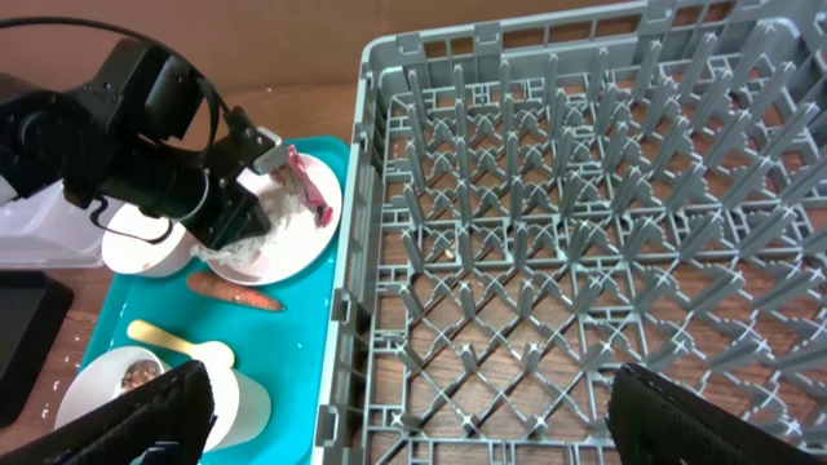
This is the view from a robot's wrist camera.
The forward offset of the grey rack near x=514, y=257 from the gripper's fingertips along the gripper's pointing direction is 30 cm.
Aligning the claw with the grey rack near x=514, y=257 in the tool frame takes 10 cm to the right and 13 cm down.
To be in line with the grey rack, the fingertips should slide 10 cm to the right.
